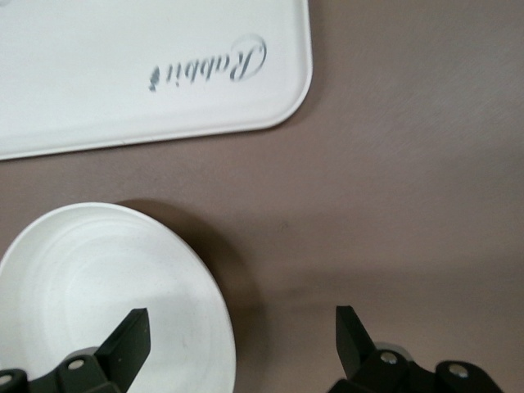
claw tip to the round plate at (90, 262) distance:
0.155 meters.
